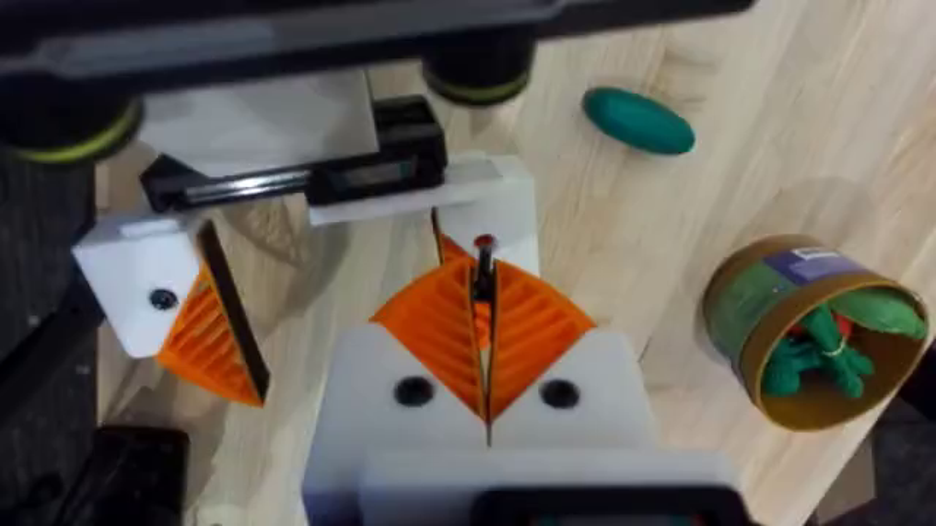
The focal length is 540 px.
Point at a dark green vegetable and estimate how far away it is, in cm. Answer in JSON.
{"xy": [639, 120], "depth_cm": 37.2}
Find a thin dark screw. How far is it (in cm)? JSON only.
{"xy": [483, 285], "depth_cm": 18.8}
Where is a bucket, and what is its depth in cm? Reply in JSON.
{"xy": [812, 329], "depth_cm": 41.4}
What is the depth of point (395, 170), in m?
0.190
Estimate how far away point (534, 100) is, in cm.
38.0
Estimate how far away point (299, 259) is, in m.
0.404
